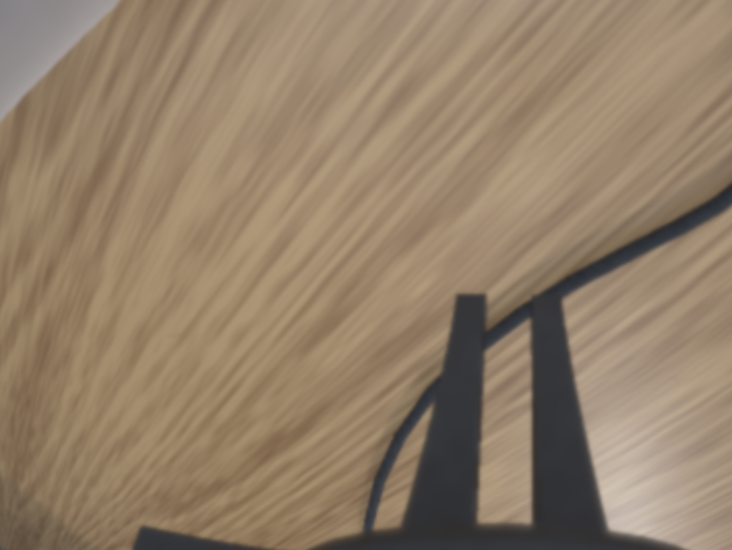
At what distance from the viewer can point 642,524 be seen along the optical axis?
28.0 cm

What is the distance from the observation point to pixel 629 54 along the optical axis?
5.60 inches

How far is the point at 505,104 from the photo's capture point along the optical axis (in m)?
0.158

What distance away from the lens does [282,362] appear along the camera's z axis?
0.244 m

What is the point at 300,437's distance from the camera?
0.901ft

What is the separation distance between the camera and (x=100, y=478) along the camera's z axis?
0.356 m

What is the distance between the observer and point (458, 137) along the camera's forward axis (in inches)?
6.60

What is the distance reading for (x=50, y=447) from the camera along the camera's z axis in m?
0.348
